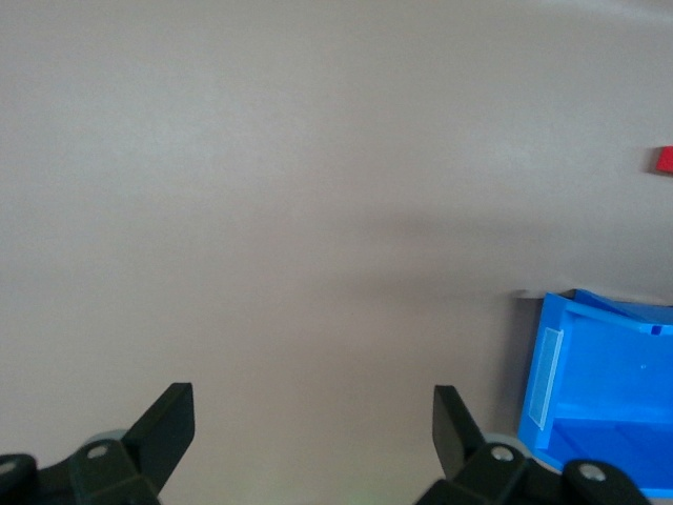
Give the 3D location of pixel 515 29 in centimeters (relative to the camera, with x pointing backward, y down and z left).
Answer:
(-54.8, -30.8, -23.9)

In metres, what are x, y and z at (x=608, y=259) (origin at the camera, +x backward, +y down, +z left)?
(-0.615, 0.003, -0.409)

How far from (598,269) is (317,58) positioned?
1.701ft

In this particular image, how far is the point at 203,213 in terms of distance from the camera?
0.58 metres

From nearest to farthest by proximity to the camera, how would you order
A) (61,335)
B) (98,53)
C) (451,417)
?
(451,417), (98,53), (61,335)

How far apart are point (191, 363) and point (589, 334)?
24.48 inches

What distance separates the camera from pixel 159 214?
0.57m

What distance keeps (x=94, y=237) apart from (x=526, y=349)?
2.196 feet

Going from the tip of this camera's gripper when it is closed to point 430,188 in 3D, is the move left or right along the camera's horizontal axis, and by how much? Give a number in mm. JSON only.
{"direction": "right", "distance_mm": 140}

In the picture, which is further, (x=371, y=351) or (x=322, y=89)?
(x=371, y=351)

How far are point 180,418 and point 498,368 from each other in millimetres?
600

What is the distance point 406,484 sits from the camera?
67.6cm

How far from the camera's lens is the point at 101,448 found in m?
0.11

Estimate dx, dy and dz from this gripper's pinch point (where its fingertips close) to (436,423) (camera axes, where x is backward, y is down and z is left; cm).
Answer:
(2.1, -0.3, -4.5)

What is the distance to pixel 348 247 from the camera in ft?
1.95

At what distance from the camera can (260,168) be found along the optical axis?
0.57 m

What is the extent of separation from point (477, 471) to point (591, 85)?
63.7 centimetres

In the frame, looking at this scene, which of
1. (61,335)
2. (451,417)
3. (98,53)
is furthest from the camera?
(61,335)

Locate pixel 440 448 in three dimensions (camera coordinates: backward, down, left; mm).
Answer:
(-141, 67, -35)

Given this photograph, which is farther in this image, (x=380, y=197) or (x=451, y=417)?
(x=380, y=197)

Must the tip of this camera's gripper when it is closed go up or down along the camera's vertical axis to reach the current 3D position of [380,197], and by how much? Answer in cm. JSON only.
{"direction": "up", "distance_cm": 14.8}

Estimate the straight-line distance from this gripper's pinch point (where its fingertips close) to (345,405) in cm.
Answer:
50.9

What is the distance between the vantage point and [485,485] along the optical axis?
93 millimetres

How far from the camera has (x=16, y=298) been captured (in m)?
0.59

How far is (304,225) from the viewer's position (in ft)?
1.92

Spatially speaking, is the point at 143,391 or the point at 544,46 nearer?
the point at 544,46

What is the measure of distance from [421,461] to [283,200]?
47.8cm
